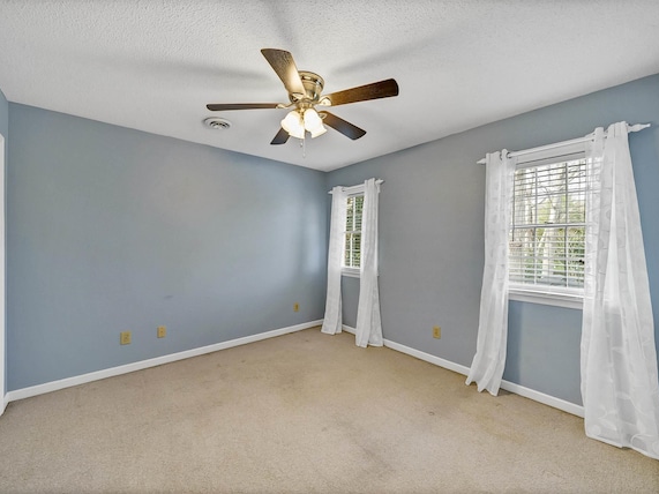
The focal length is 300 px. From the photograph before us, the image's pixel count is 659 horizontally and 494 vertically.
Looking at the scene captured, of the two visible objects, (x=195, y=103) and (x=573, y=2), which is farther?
(x=195, y=103)

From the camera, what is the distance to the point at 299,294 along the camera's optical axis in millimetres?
4341

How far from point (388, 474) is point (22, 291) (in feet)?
10.1

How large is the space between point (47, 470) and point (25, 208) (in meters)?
1.98

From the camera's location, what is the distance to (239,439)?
6.37 feet

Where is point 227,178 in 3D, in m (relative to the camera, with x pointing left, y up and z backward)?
(1.23, 0.83, -3.59)

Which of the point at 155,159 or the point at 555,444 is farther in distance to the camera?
the point at 155,159

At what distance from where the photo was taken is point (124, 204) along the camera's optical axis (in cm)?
291

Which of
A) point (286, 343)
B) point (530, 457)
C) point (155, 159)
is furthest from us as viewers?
point (286, 343)

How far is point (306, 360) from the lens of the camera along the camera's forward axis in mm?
3239

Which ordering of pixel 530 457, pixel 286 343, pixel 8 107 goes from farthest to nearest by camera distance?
pixel 286 343
pixel 8 107
pixel 530 457

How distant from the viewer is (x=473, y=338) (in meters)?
2.87

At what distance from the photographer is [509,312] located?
2591 millimetres

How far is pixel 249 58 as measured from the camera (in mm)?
1817

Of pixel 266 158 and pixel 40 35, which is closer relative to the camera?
pixel 40 35

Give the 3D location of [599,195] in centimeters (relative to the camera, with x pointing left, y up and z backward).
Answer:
(-188, 36, -206)

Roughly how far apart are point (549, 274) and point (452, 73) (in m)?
1.75

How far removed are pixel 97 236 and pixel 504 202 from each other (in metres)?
3.70

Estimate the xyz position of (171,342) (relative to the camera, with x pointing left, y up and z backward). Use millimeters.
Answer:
(1715, -1032, -3214)

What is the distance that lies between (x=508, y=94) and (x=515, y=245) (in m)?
1.23

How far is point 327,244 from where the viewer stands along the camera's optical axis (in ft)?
15.2

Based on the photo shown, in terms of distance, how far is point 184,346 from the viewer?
3.30 meters

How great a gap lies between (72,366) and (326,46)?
3304 mm
